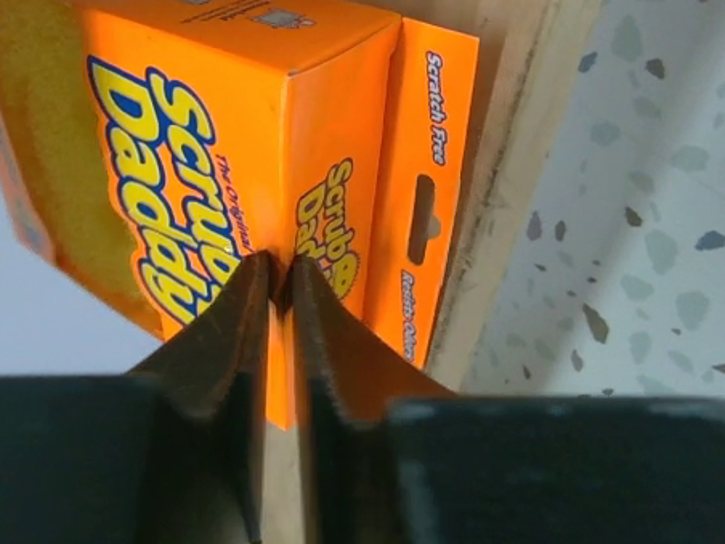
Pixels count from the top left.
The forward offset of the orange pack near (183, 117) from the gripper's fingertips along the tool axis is 0.017m.
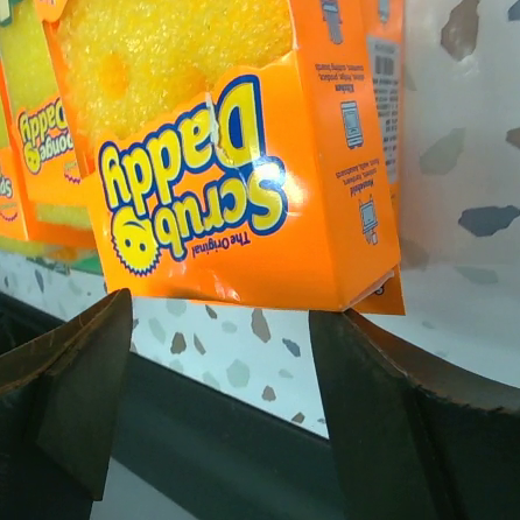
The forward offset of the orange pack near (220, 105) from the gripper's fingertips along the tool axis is 0.023m.
